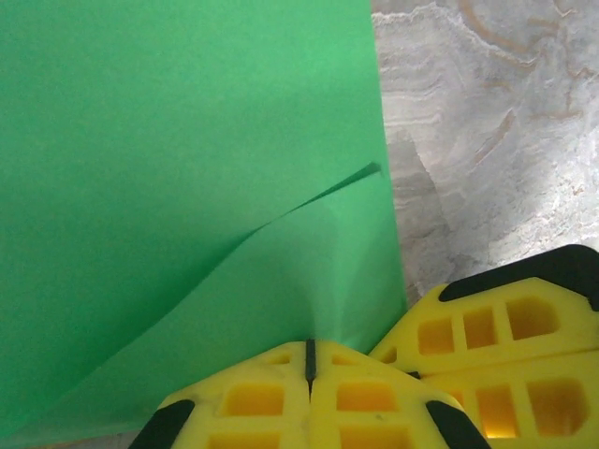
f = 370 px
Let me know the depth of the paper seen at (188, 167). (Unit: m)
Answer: Roughly 0.062m
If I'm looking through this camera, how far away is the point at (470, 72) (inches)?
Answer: Roughly 4.1in
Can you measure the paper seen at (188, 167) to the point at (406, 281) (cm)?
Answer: Roughly 7.7cm
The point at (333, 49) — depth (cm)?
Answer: Roughly 7.5cm
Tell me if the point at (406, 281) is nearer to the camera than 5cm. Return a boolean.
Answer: False
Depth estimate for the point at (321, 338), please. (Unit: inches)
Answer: Roughly 3.7in
